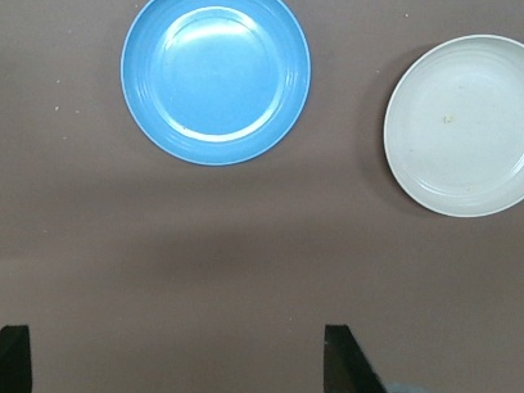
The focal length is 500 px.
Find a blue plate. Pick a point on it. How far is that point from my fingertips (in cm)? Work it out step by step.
Where the fingertips would meet: at (180, 335), depth ≈ 16.4 cm
Blue plate: at (216, 54), depth ≈ 53.7 cm
Forward = object depth − fingertip depth = 53.7 − 16.4 = 37.3 cm
Right of the fingertips ≈ 1.6 cm
Down from the fingertips ≈ -16.2 cm
Straight-line distance = √(forward² + right² + down²) = √(37.3² + 1.6² + (-16.2)²) = 40.7 cm
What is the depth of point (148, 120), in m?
0.539
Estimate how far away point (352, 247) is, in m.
0.581
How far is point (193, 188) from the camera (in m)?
0.569
